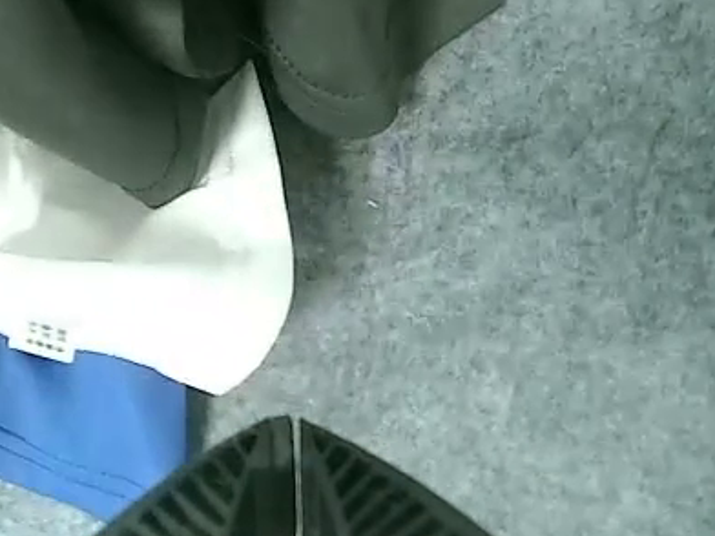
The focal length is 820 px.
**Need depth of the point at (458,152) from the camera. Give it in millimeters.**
245 mm

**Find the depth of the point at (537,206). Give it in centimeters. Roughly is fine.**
24 cm

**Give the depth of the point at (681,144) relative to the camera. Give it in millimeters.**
237 mm

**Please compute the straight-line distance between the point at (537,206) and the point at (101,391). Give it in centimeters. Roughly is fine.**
14 cm

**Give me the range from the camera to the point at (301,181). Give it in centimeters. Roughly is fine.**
25 cm

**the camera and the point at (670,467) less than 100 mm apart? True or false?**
False

